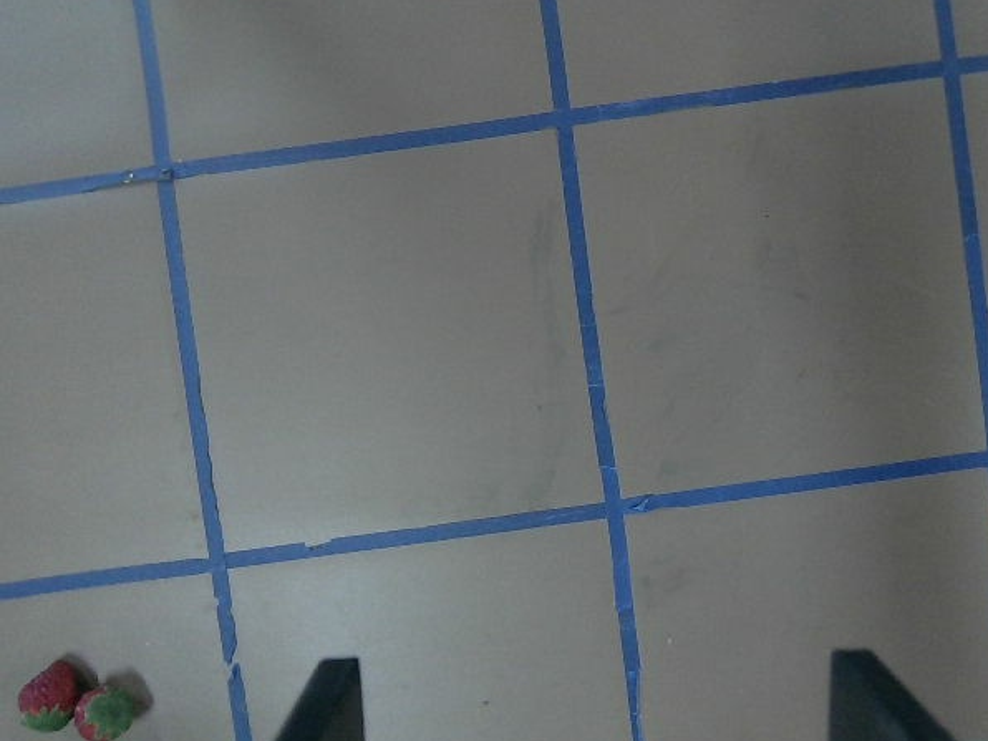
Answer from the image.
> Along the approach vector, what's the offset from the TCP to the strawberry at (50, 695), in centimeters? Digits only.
27.1
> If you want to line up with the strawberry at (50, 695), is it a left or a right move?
left
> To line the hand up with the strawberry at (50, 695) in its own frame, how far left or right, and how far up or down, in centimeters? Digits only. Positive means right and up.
[-29.7, -14.7]
